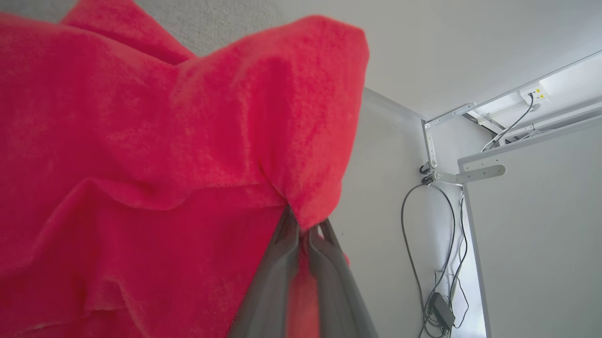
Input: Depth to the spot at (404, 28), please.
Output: Maybe 59.7 cm.
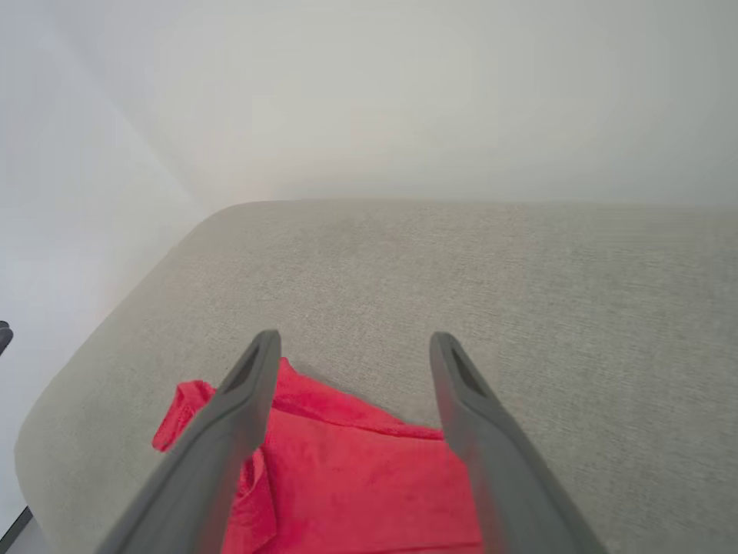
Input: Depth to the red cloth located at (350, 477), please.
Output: Maybe 19.9 cm.
